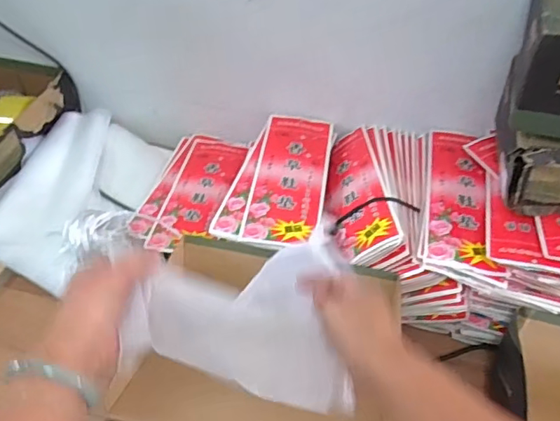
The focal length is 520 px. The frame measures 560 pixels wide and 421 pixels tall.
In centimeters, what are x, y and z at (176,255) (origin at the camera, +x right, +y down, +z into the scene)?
(-15.5, 6.7, 78.4)

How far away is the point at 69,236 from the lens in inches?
32.86

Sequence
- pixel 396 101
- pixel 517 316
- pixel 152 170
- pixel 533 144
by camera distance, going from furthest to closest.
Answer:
pixel 152 170
pixel 396 101
pixel 517 316
pixel 533 144

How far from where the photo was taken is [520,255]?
68.6 centimetres

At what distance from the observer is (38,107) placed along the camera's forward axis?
979mm

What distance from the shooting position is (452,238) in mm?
735

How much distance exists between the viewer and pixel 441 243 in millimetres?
729

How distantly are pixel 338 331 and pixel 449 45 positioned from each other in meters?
0.609

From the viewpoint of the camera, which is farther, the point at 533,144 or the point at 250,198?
the point at 250,198

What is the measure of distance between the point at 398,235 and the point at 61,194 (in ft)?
1.962

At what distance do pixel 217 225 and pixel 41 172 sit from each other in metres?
0.382

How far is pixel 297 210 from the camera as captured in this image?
32.38 inches

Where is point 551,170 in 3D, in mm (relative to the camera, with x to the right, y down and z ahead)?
(336, -50, 639)

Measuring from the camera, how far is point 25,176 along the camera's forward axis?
957mm

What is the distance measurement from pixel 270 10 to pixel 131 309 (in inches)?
26.18

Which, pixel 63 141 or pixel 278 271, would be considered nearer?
pixel 278 271

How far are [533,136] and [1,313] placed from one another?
839 millimetres

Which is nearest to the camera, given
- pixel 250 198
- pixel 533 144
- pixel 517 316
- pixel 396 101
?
pixel 533 144

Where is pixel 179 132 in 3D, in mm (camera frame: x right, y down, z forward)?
(-210, -162, 1090)

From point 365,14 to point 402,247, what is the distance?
41.3cm

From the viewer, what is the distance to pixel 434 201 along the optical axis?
0.788m

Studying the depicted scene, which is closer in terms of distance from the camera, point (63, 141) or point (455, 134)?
point (455, 134)

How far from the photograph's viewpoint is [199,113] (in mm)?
1061
